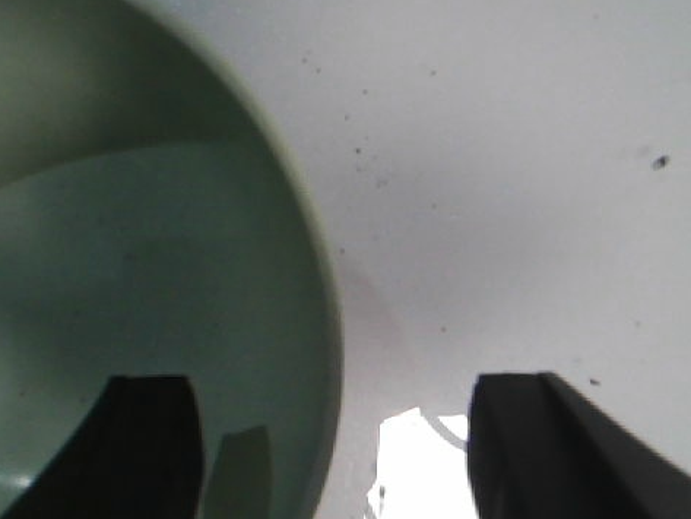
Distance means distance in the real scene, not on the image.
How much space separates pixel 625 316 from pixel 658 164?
0.038 m

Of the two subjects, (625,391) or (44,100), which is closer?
(44,100)

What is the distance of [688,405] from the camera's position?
18.3cm

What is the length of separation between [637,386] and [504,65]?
0.086 m

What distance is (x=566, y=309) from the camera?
0.594ft

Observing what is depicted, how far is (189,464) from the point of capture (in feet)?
0.347

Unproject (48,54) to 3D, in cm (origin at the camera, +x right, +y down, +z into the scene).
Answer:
(-6.3, -4.3, 15.0)

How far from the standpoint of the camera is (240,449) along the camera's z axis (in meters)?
0.175

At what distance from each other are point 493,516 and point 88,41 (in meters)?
0.120

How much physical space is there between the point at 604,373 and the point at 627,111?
0.064 meters

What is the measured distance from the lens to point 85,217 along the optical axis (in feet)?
0.568

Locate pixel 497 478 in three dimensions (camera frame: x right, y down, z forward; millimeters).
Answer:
(21, 30, 101)

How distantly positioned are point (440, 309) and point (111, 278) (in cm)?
8.1

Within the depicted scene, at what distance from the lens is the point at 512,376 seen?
11.4 centimetres

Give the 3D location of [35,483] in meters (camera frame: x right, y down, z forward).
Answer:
(-0.038, 0.027, 0.088)

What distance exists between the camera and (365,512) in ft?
0.598

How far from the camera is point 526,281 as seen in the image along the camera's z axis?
18.0 centimetres

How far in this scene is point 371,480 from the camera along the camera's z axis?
18.2 cm

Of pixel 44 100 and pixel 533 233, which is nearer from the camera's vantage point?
pixel 44 100
